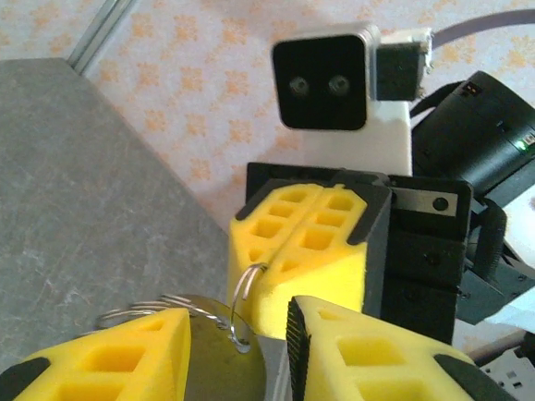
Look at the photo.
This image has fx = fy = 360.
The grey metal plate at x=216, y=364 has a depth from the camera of 0.09m.
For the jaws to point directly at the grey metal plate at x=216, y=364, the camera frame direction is down.
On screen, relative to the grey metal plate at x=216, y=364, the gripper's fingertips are higher.
